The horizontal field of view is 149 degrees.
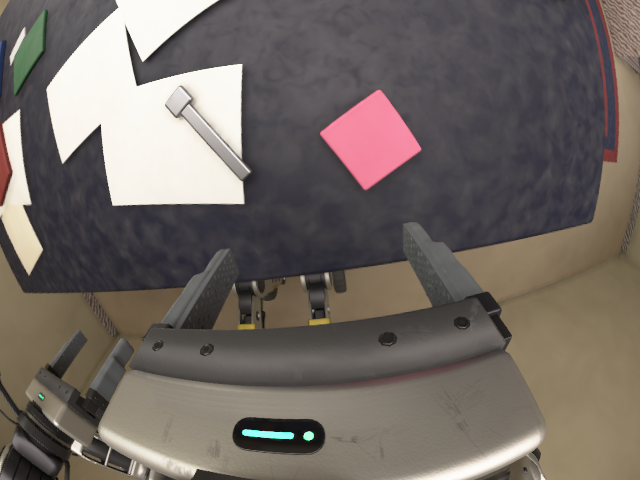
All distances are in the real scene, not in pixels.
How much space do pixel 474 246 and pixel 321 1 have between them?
18.03 inches

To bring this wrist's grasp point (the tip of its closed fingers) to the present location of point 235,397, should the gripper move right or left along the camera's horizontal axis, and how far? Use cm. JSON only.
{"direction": "left", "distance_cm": 1.7}

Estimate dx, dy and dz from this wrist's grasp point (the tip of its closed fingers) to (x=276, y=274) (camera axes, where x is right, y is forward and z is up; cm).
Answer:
(-7.1, 25.1, -5.2)

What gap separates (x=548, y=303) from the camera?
1.22 meters

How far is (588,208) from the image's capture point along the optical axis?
323 millimetres

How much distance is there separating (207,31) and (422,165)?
1.208 feet

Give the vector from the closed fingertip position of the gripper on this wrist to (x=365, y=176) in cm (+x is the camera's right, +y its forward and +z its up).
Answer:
(6.3, 15.9, 9.1)

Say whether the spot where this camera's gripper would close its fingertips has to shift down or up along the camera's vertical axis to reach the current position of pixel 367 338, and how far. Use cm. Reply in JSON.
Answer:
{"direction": "down", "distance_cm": 1.9}

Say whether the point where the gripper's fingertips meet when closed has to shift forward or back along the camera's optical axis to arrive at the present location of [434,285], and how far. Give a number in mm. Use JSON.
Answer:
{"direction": "back", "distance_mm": 54}

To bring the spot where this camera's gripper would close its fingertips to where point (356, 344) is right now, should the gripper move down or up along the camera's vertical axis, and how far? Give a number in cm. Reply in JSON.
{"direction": "down", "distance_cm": 2.0}

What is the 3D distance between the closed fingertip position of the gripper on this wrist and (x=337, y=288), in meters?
0.96

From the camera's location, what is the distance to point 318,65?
0.844 ft

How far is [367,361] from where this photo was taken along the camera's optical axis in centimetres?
5.1

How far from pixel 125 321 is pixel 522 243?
317.8 centimetres

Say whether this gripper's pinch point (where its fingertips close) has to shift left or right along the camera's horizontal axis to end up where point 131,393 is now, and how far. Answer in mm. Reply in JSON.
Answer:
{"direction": "left", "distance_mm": 50}

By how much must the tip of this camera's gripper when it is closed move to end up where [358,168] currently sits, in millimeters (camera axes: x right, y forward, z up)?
(53, 154, 100)

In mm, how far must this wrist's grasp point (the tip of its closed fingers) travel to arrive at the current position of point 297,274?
259

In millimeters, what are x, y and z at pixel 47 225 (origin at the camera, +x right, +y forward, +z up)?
(-758, 364, 40)

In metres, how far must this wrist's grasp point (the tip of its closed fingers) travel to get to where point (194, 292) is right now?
0.08

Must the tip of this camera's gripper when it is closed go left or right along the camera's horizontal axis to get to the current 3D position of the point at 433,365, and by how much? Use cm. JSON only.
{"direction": "right", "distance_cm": 2.8}
